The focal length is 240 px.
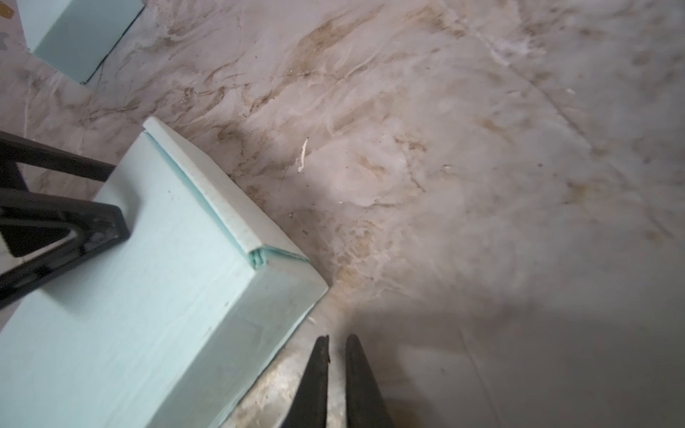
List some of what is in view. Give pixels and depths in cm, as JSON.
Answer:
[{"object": "box", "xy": [148, 296], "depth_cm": 9.4}]

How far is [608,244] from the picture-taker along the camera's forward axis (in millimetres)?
81

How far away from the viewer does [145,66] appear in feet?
0.731

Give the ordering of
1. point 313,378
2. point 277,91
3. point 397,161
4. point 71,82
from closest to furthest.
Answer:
point 313,378
point 397,161
point 277,91
point 71,82

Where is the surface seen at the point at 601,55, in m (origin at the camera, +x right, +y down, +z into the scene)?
(0.104, -0.057, 0.095)

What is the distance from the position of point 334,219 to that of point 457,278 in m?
0.058

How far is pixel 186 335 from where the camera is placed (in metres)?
0.083

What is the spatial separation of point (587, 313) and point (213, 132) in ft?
0.675

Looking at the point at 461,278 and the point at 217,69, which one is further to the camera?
the point at 217,69

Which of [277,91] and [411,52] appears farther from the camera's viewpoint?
[277,91]

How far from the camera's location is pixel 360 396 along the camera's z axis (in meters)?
0.065

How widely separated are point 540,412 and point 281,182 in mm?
136

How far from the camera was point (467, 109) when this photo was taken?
0.108 metres

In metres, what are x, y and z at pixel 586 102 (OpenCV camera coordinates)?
(0.096, -0.039, 0.093)

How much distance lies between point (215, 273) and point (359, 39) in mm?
138

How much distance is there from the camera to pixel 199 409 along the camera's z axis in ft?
0.317

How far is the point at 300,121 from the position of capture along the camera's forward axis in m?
0.141

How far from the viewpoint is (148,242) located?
10.2 centimetres
